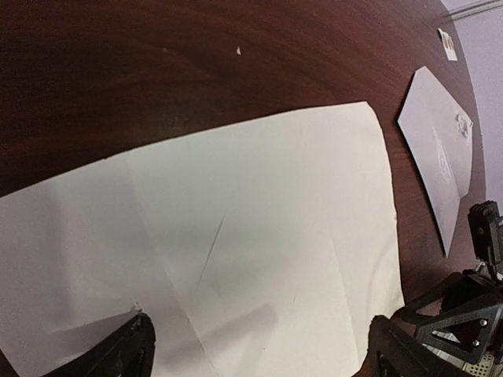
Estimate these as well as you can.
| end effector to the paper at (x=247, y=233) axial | 41 mm |
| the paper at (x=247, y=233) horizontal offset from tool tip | 7 mm to the left |
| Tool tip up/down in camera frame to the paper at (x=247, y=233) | Up |
